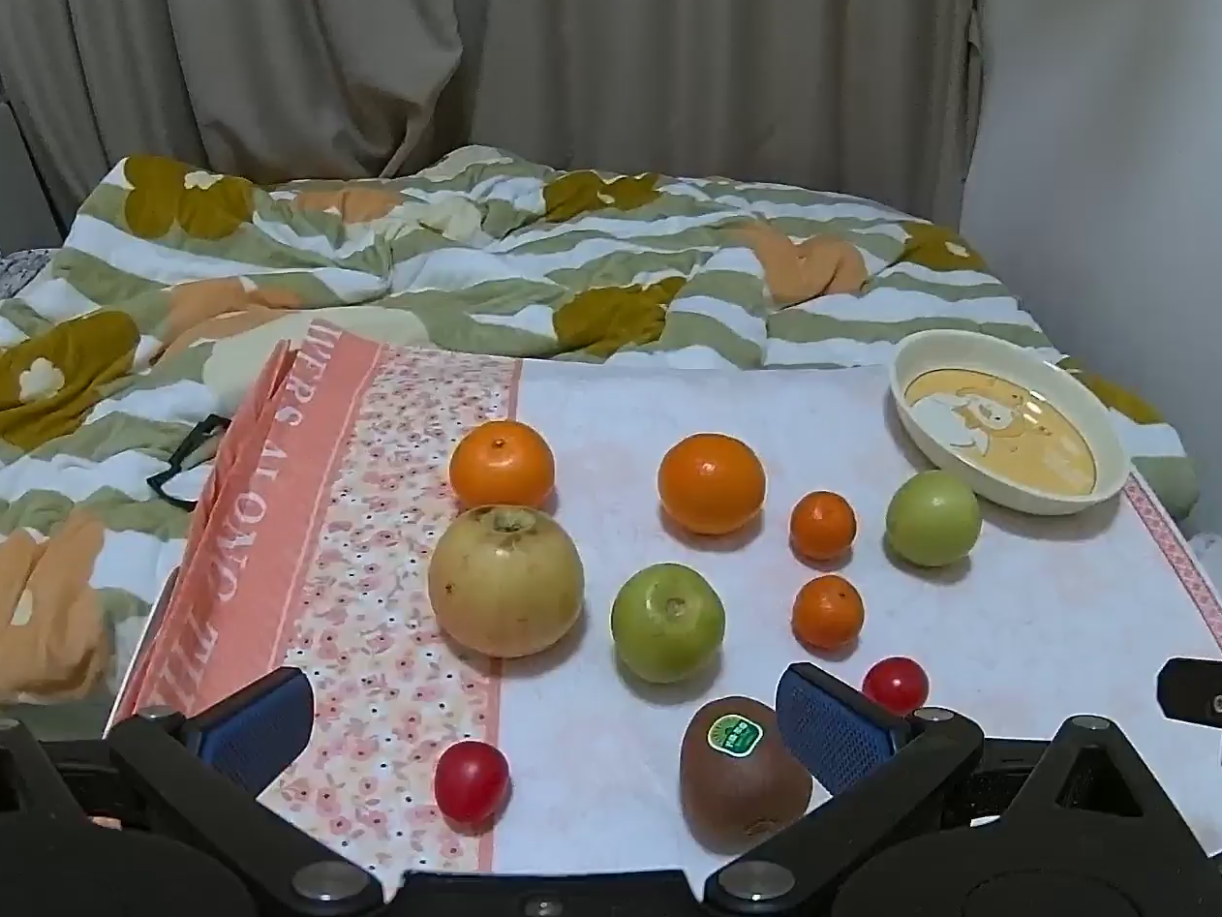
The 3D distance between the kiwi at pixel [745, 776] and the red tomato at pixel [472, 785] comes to 11 centimeters.
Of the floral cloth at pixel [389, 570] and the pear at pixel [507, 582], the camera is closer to the pear.
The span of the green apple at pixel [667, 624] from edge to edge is 5 centimeters.
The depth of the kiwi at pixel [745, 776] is 25 centimeters.
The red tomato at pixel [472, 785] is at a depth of 27 centimeters.
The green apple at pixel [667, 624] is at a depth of 30 centimeters.
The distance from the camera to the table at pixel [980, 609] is 35 centimeters.
